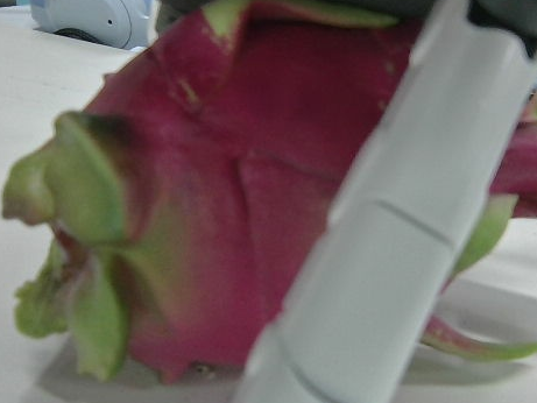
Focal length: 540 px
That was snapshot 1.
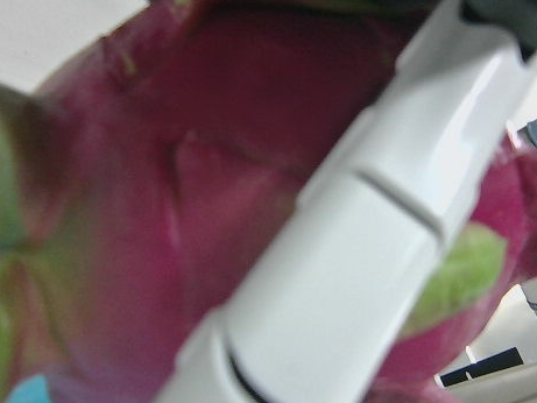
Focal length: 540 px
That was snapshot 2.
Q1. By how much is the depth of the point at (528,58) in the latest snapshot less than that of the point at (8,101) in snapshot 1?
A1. 0.247m

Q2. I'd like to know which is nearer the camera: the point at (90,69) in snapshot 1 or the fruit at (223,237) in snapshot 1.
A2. the fruit at (223,237) in snapshot 1

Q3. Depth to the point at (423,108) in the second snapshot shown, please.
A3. 0.070m

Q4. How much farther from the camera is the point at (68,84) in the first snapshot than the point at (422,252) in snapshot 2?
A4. 0.295m

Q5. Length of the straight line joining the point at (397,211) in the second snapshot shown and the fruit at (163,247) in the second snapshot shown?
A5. 0.040m

